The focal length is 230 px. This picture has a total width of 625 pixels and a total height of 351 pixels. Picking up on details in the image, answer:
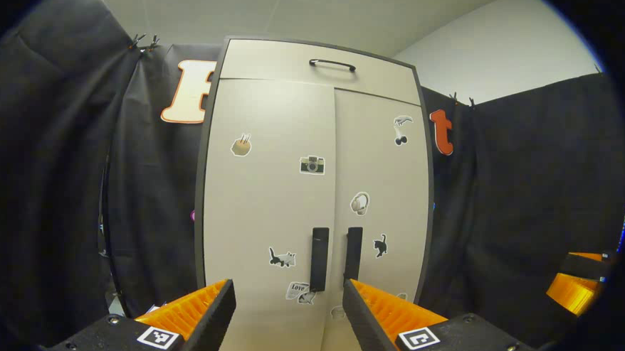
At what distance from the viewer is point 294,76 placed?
1.500ft

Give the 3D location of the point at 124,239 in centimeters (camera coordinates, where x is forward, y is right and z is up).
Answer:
(55.2, -63.6, -24.8)

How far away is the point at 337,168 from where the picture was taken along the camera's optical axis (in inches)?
17.13

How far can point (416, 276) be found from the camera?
434 millimetres

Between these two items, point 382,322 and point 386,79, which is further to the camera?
point 386,79

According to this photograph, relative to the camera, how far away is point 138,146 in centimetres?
61.6

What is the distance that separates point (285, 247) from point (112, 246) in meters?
0.658

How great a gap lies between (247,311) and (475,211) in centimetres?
103.6

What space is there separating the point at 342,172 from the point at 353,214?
0.094 meters

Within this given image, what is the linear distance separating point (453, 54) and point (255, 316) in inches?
85.14

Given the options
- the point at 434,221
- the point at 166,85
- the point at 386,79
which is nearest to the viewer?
the point at 386,79

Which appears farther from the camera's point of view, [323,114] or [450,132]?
[450,132]

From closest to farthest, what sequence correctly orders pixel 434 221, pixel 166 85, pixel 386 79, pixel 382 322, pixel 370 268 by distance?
pixel 382 322
pixel 370 268
pixel 386 79
pixel 166 85
pixel 434 221

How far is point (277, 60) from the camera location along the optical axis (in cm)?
45.4

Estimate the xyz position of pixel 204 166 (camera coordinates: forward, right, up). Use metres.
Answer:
(0.384, -0.197, 0.020)

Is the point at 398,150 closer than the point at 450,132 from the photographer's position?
Yes

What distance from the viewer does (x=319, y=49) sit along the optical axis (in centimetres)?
48.6

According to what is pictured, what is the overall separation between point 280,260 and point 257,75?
1.405ft

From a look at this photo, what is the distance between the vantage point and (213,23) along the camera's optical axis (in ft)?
4.784

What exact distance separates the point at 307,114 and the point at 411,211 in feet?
1.038

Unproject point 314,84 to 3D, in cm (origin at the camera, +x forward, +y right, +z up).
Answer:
(46.0, 0.8, 22.6)

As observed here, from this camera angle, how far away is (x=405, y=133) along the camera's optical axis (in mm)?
478

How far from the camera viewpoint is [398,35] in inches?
65.21
